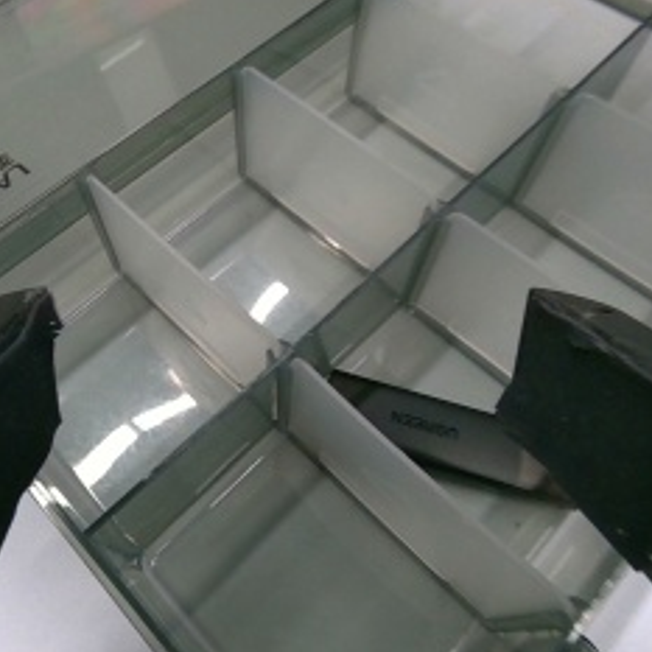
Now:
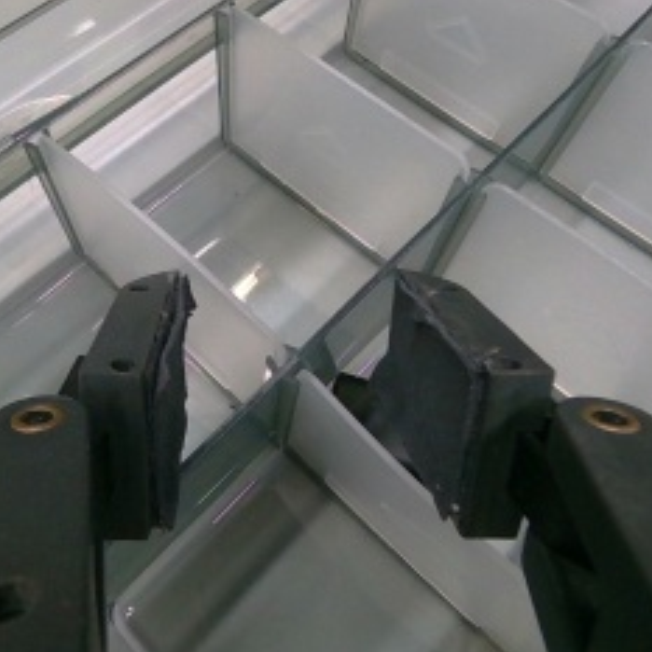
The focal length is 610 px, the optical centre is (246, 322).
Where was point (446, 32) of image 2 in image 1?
[430, 81]
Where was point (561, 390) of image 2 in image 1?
hidden
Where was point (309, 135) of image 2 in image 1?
[309, 171]
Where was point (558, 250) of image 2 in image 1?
[507, 267]
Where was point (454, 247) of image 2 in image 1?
[429, 265]
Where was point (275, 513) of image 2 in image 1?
[277, 487]
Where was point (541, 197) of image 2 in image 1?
[516, 222]
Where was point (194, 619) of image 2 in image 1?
[208, 571]
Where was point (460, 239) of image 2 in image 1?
[433, 258]
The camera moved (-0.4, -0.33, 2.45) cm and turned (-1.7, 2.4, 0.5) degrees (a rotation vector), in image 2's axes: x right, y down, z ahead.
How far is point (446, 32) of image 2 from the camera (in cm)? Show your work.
Match in image 1: (430, 81)
Lens distortion: small
Corrected for the turn = (430, 81) rotated by (1.7, -2.4, -0.5) degrees = (402, 61)
Parallax in x = 402 - 446 = -44 px
Pixels from centre = 402 - 246 = 156 px
Depth = (focal length * move right - pixels from centre * move ahead) / parallax = (610 * (-0.4) - 156 * 2.45) / (-44) = (-244 - 382.2) / (-44) = -626.2 / (-44) = 14.2 cm
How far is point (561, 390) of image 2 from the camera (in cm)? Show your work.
Match in image 1: hidden, so can't triangulate
Depth ≈ 12.2 cm
